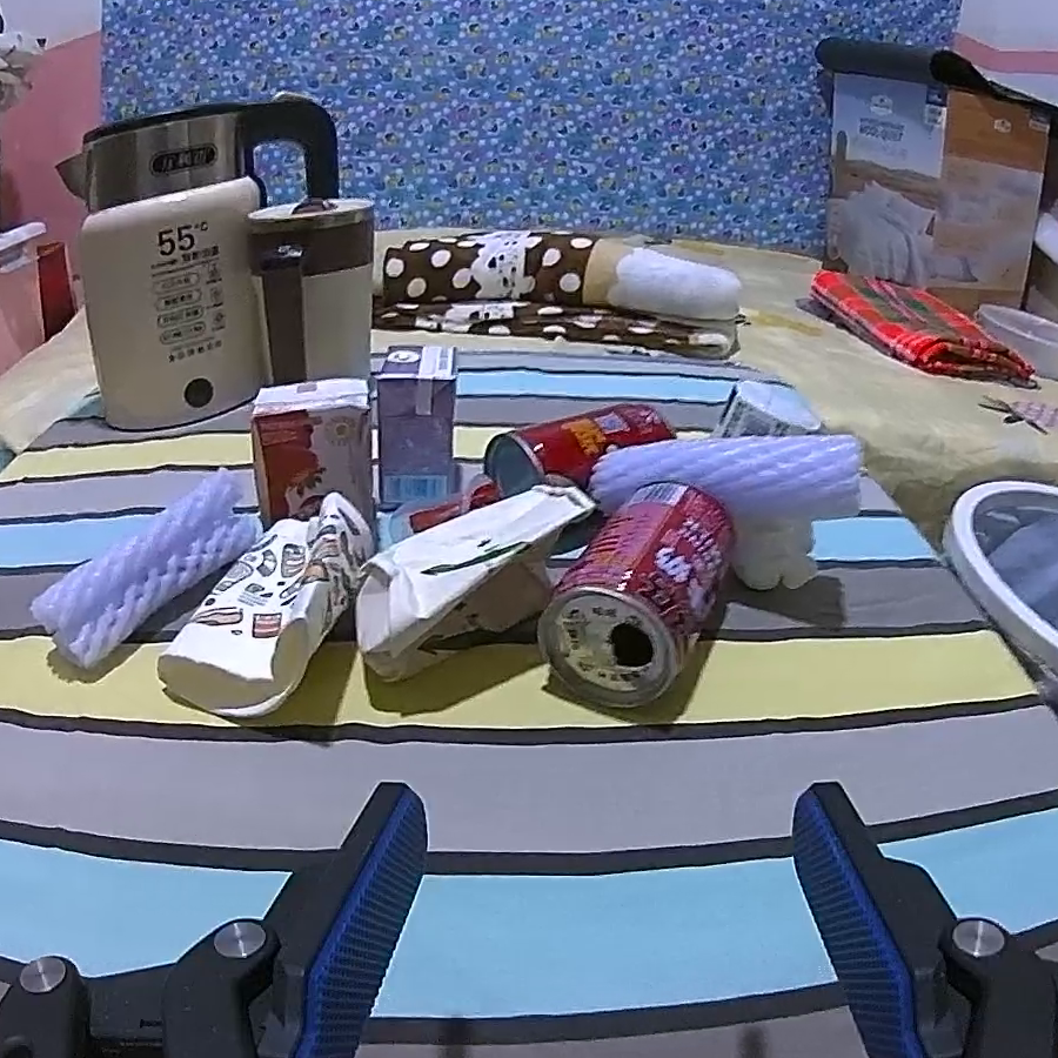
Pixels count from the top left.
[request] How much length does the big red can at (620, 628) have? [centimetres] A rough figure will do.
[reply] ~9 centimetres
[request] Not the length, the width: how wide is the big red can at (620, 628)? [centimetres] A rough figure will do.
[reply] ~5 centimetres
[request] I want to know how far the big red can at (620, 628) is from the camera. [centimetres] A rough figure will do.
[reply] ~24 centimetres
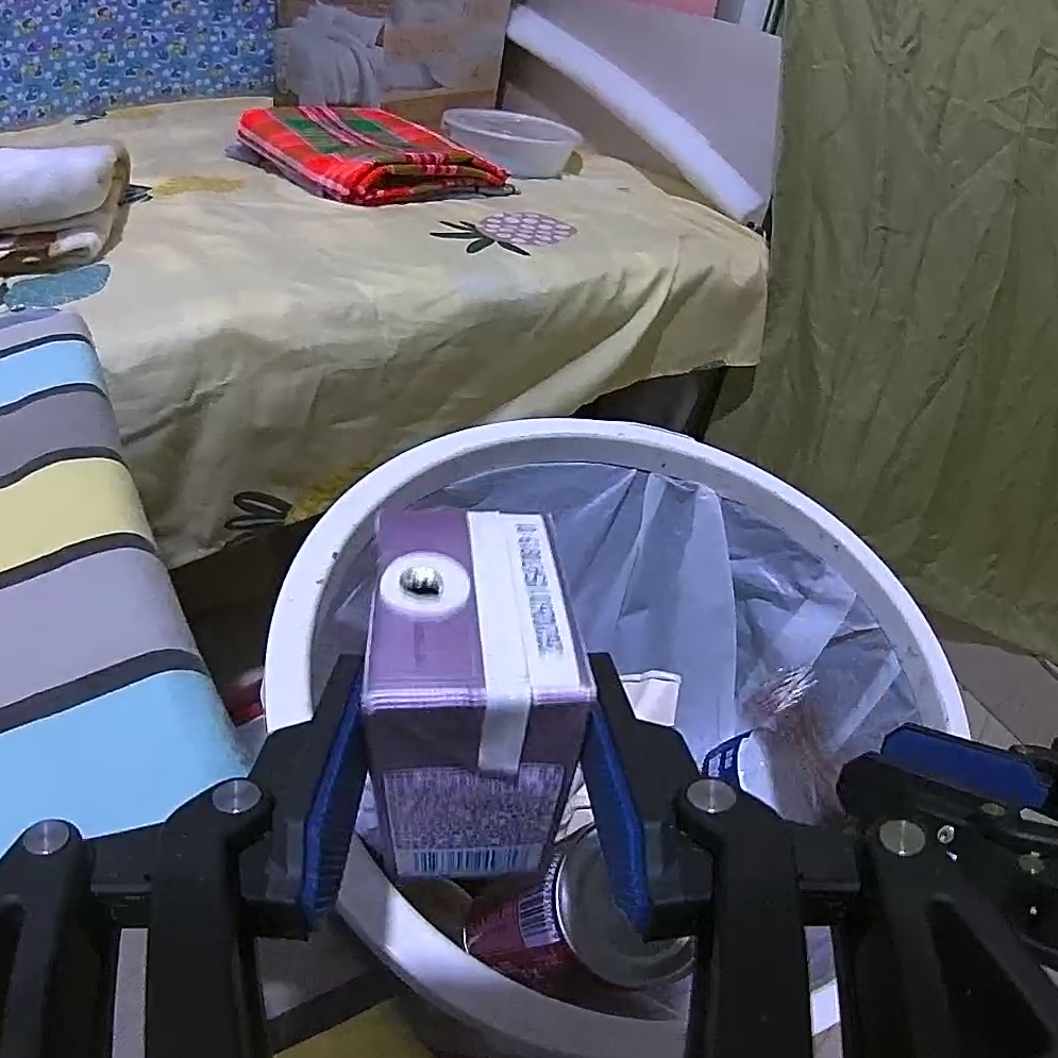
[request] Not the length, the width: how wide is the purple carton at (477, 679)? [centimetres] A rough figure will do.
[reply] ~3 centimetres
[request] I want to know how far the purple carton at (477, 679) is from the camera. [centimetres] A rough figure will do.
[reply] ~9 centimetres
